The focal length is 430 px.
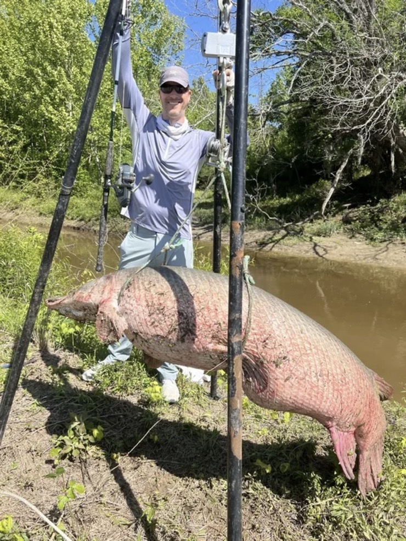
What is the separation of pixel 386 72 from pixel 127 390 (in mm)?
9024

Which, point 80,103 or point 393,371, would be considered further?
point 80,103

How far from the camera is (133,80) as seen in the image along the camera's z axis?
2789 millimetres

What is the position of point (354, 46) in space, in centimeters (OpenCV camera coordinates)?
(318, -470, 906)

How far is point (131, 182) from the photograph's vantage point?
2.44 meters

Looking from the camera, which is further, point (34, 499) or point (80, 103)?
point (80, 103)

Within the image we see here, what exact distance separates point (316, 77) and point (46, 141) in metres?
11.8

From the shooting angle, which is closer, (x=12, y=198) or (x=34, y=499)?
(x=34, y=499)

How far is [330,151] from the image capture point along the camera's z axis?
11219 millimetres

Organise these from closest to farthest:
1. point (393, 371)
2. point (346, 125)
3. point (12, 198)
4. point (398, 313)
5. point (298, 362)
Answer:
point (298, 362)
point (393, 371)
point (398, 313)
point (12, 198)
point (346, 125)

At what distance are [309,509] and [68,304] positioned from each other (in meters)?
1.71

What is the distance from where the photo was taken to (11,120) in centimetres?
1827

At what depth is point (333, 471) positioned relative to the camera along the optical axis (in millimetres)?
2588

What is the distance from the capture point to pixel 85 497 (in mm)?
2383

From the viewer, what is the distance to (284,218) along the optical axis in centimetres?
1247

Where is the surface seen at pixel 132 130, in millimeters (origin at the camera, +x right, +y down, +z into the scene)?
(-482, -955, 2949)

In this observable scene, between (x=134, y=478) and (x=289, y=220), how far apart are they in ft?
34.1

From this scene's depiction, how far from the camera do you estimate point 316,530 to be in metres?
2.27

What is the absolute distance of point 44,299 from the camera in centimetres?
452

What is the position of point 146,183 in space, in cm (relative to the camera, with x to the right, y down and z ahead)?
(-34, -53, 263)

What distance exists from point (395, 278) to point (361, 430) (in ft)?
21.6

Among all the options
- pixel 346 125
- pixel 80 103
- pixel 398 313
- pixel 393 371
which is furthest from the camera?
pixel 80 103

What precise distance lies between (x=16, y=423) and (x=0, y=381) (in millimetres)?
519
